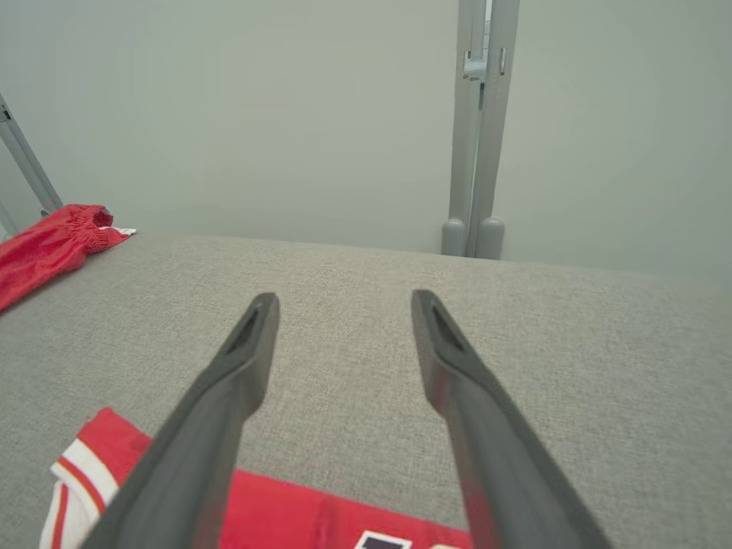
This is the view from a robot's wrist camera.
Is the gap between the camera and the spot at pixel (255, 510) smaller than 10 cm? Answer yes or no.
No
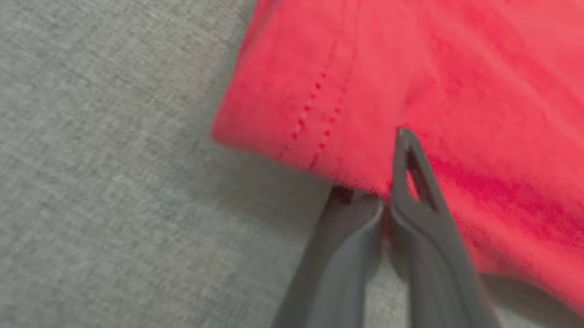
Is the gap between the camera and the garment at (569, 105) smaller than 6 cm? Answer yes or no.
No
